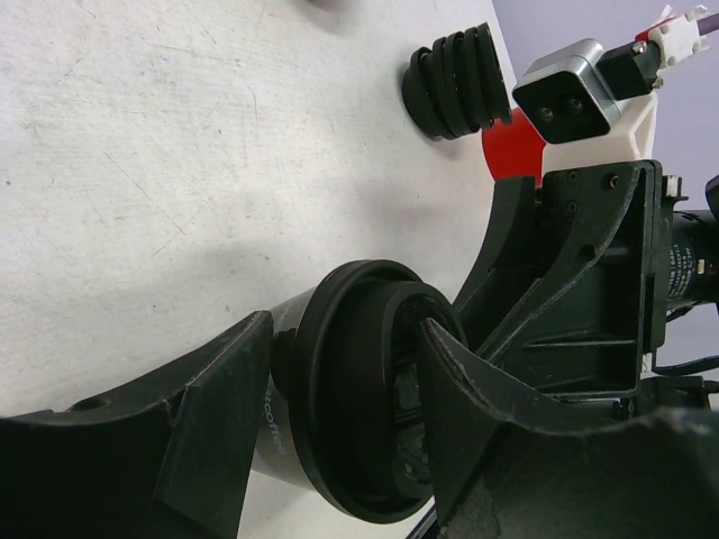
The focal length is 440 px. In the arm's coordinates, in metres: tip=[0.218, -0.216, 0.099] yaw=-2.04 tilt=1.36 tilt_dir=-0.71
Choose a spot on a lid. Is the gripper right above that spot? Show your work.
Lid: pixel (360, 392)
Where the gripper would land: (342, 325)
Error right in the picture ≈ -0.009 m (measured in the arm's xy plane; from this camera angle, the point appears right of the landing spot)
Error up in the picture ≈ -0.024 m
Picture right, in the arm's axes = (cos(yaw), sin(yaw)) = (cos(-2.04), sin(-2.04)) = (-0.452, -0.892)
Picture up, in the arm's axes = (-sin(yaw), cos(yaw)) = (0.892, -0.452)
Move = error right · picture right + error up · picture up = -0.009 · (-0.452, -0.892) + (-0.024) · (0.892, -0.452) = (-0.017, 0.019) m
Target = tip + move = (0.218, -0.216) + (-0.017, 0.019) = (0.201, -0.197) m
Distance to move = √((-0.017)² + 0.019²) = 0.025 m
Lined up (within 0.02 m)? 0.025 ≥ 0.02, so no
